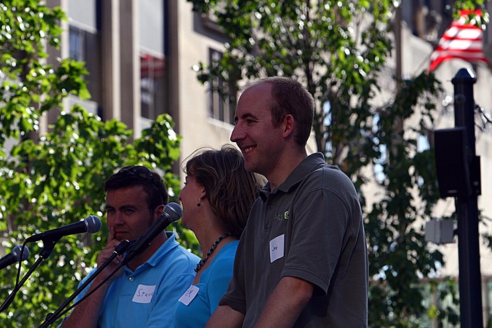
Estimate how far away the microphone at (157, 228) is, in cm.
944.5
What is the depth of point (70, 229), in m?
9.46
